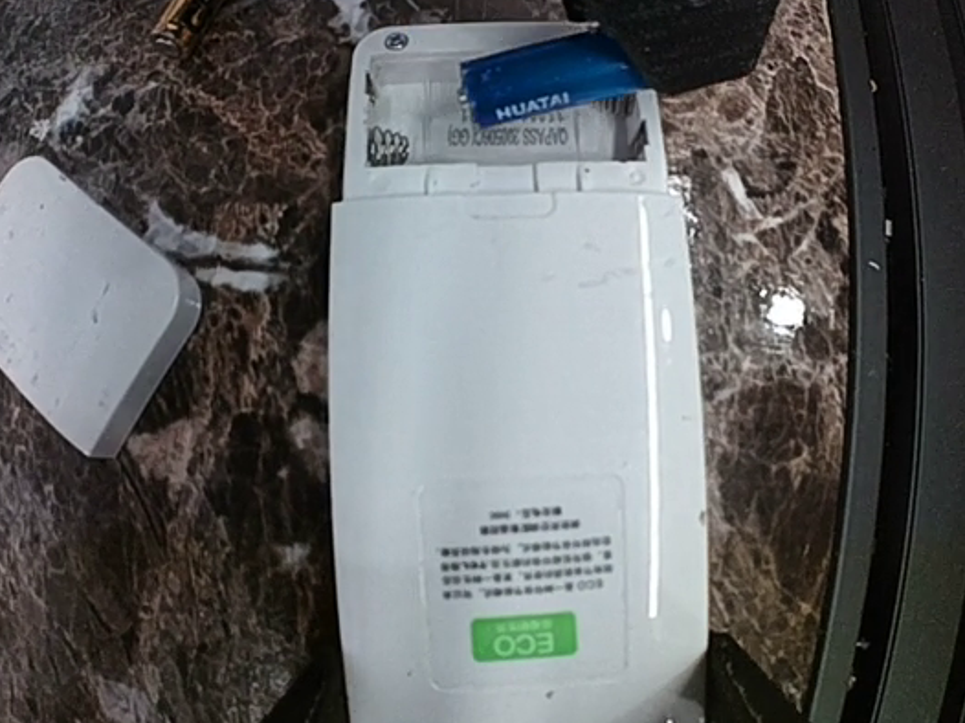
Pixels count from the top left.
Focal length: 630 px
In the tool frame, what's the up-or-down component of the offset to the remote control near <514, 446> from the tool axis?
a) up: 0.038 m
b) down: 0.038 m
-> a) up: 0.038 m
How far does the arm still need to advance before the fingertips are even with the remote control near <514, 446> (m)?
-> 0.010 m
How far to the left or right of where the gripper is pointing is the remote control near <514, 446> (m)?
-> left: 0.003 m
